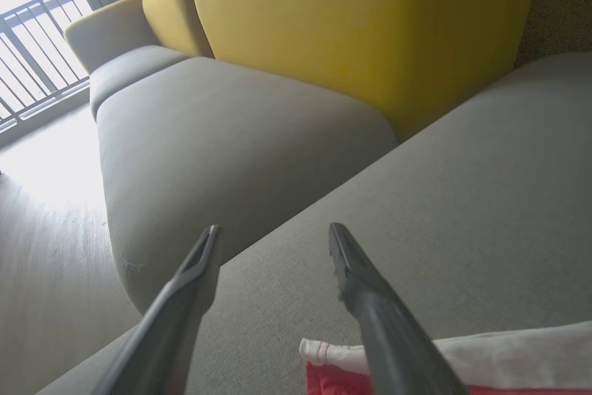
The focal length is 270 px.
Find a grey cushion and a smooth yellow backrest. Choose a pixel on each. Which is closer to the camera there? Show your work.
Grey cushion: at (136, 65), depth ≈ 136.3 cm
Smooth yellow backrest: at (407, 54), depth ≈ 44.8 cm
Compare the depths: 44.8 < 136.3
Closer: smooth yellow backrest
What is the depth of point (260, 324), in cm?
24.4
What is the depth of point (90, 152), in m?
1.577
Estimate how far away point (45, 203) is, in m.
1.299
